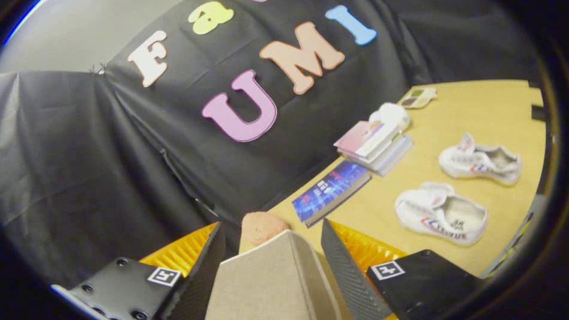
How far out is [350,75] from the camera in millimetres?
860

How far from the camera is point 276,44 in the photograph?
788 mm

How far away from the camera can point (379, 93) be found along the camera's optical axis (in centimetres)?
89.0

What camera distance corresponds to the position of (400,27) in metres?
0.78

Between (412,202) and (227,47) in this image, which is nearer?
(412,202)

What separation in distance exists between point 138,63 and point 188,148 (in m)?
0.64

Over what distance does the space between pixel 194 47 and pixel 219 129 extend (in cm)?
50.7

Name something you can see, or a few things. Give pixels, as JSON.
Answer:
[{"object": "beige box lid", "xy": [268, 297]}, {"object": "table", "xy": [460, 104]}]

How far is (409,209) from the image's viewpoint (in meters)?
0.32

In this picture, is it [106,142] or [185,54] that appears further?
[185,54]

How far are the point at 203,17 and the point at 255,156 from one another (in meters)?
0.91

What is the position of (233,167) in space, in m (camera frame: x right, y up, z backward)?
(-0.239, -0.044, -0.910)

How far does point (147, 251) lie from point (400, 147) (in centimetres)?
95.4

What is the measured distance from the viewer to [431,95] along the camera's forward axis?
64.9 centimetres

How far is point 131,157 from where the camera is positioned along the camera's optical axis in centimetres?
70.9

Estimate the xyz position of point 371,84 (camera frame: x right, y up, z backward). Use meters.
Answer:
(0.454, 0.436, -0.876)

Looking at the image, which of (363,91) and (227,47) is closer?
(227,47)

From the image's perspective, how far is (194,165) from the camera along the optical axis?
86.6cm
